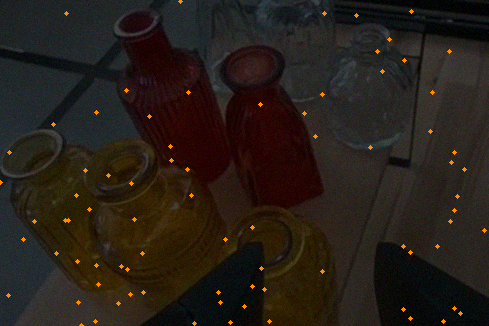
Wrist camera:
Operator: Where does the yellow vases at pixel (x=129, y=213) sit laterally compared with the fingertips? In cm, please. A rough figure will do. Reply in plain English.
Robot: 8 centimetres left or so.
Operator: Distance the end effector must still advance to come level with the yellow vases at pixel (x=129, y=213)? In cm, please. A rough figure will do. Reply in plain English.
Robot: 10 centimetres more.
